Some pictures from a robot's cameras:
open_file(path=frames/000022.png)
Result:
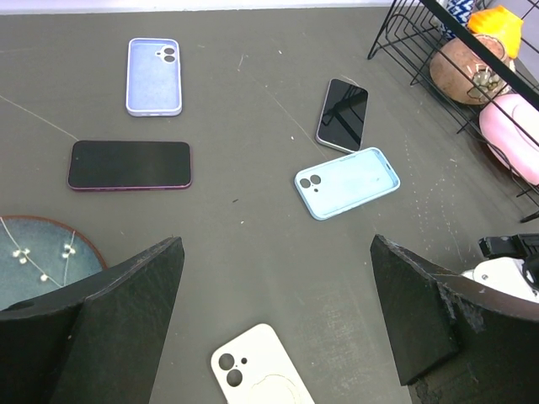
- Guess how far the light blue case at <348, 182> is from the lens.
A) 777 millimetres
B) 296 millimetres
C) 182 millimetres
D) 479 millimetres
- D
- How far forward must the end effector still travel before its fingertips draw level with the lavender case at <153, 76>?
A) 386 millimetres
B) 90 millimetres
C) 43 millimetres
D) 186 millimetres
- A
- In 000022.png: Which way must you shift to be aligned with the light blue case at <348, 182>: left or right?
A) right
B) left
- A
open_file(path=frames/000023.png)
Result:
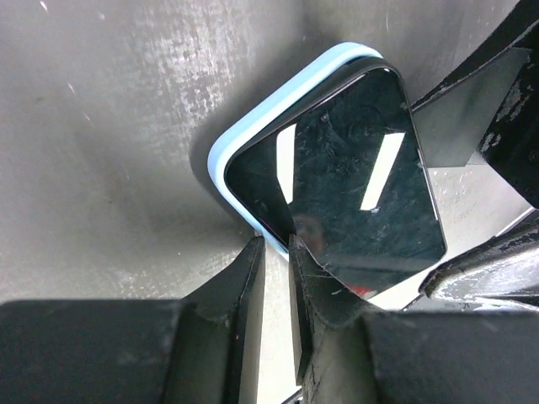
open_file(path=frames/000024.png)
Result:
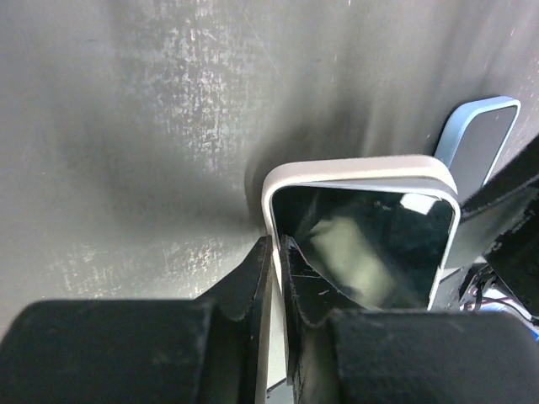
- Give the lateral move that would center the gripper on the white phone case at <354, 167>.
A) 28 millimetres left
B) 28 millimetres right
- B
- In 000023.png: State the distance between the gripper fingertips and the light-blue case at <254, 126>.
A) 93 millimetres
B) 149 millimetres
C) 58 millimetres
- C
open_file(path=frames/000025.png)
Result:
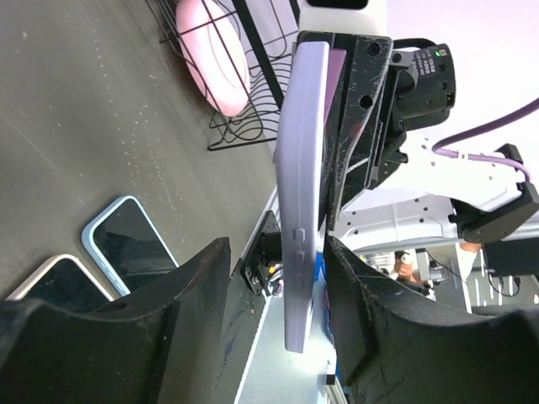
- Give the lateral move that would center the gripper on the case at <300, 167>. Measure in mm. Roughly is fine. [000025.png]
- 7 millimetres right
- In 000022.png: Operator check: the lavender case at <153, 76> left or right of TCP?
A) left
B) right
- A
